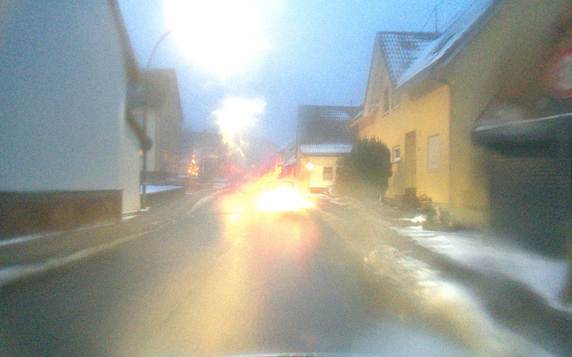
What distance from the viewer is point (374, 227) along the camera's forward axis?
13.9m

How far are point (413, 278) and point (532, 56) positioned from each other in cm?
529

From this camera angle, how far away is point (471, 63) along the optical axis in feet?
47.4

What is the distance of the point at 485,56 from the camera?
1445 cm

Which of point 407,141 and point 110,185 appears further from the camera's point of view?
point 407,141

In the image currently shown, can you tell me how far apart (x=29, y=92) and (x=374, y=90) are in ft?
55.3

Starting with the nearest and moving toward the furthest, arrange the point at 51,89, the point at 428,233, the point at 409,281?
the point at 409,281
the point at 51,89
the point at 428,233

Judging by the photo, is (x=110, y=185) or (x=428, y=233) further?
(x=110, y=185)

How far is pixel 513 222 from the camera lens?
10.1 meters

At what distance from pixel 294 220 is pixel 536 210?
8.91 m

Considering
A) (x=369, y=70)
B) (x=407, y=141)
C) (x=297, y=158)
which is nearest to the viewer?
(x=407, y=141)

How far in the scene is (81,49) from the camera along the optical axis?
12.2 m

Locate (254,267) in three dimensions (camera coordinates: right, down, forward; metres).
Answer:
(-0.61, 1.48, 8.08)

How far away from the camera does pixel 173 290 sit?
6.59m

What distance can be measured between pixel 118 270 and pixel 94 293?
1521mm

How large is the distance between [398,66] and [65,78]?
42.7ft

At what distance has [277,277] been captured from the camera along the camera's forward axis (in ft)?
24.2

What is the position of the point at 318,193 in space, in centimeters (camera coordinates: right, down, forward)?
(213, 131, 3737)

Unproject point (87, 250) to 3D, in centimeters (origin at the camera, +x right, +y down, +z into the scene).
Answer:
(-403, 142, 952)

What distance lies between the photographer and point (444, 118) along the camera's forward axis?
15.4 metres

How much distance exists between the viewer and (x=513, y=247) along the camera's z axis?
10119 mm

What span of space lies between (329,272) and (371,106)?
17467 millimetres
